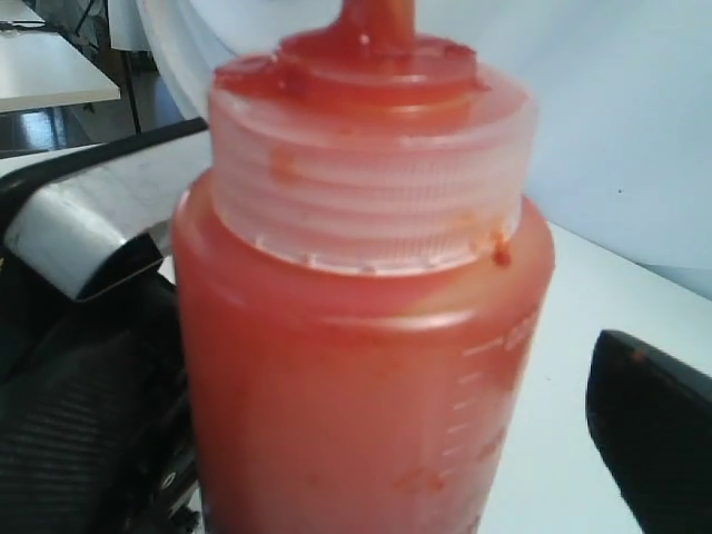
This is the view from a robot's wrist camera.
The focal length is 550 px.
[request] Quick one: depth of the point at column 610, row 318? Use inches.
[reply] Its depth is about 19.1 in.
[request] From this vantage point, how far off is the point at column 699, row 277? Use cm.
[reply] Around 51.8 cm.
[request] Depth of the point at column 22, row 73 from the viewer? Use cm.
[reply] Its depth is about 108.4 cm.
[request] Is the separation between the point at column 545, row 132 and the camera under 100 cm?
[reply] yes
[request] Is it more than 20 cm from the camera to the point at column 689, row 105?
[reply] yes
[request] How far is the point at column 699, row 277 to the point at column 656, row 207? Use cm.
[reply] About 7.5 cm, straight-line.
